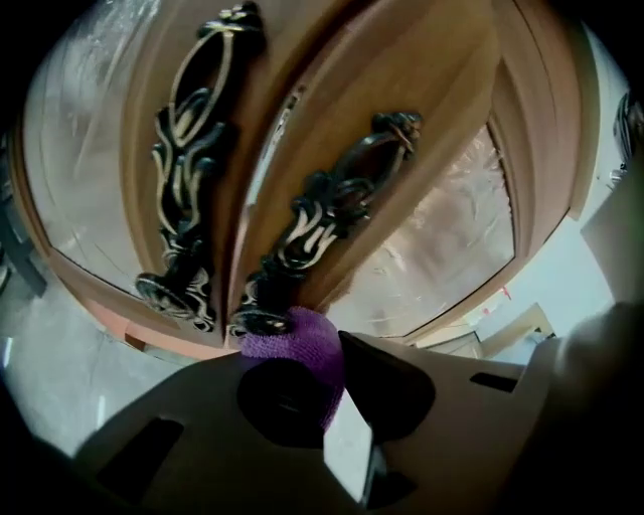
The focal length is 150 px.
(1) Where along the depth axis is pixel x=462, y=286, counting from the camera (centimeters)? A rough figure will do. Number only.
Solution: 13
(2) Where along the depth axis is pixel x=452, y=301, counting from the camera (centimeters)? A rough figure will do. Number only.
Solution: 15
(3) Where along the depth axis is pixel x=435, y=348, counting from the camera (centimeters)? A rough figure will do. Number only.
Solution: 75
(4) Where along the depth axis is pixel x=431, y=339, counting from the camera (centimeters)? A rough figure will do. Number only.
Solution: 67
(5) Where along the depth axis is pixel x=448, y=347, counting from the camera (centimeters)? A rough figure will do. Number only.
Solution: 84
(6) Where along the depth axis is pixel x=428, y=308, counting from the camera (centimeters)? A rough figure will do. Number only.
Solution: 15
